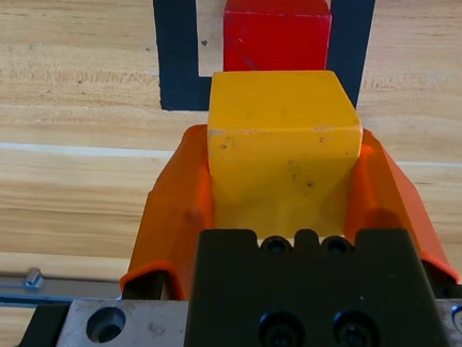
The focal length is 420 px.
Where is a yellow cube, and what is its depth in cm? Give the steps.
Pixel: (283, 126)
Opposite edges: (209, 154), (358, 154)
Span in the image = 358 - 209 = 149 px
Real span: about 4.2 cm
Distance = focal length * real span / span in the image = 420 * 4.2 / 149 = 11.8 cm
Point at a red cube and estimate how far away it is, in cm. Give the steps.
Pixel: (276, 28)
Opposite edges: (224, 28), (329, 28)
Span in the image = 329 - 224 = 105 px
Real span: about 3.9 cm
Distance = focal length * real span / span in the image = 420 * 3.9 / 105 = 15.6 cm
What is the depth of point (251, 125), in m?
0.114
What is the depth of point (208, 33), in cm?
20.0
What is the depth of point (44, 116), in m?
0.227
